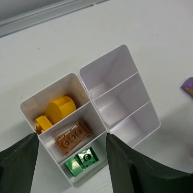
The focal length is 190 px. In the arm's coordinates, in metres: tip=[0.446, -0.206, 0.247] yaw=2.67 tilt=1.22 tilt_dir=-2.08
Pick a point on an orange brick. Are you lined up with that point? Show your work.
Orange brick: pixel (73, 137)
Where the gripper would land if lowered straight down: (65, 162)
Error right in the picture ≈ 0.016 m
Error up in the picture ≈ 0.048 m
Picture right, in the arm's axes = (cos(yaw), sin(yaw)) = (cos(2.67), sin(2.67)) = (-0.891, 0.454)
Picture up, in the arm's axes = (-sin(yaw), cos(yaw)) = (-0.454, -0.891)
Move = error right × picture right + error up × picture up = 0.016 × (-0.891, 0.454) + 0.048 × (-0.454, -0.891) = (-0.036, -0.036) m
Target = tip + move = (0.446, -0.206) + (-0.036, -0.036) = (0.410, -0.242) m
Distance to move = √((-0.036)² + (-0.036)²) = 0.051 m
Lined up (within 0.02 m)? 0.051 ≥ 0.02, so no
